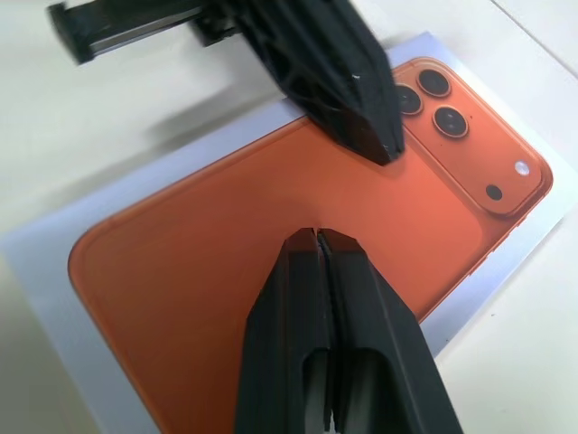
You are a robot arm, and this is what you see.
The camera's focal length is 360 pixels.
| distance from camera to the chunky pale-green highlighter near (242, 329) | not in this picture |
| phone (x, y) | (181, 270) |
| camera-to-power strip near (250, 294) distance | power strip not found |
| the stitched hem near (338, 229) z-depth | no stitched hem in view |
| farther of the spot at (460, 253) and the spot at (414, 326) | the spot at (460, 253) |
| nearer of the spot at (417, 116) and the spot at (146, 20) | the spot at (146, 20) |
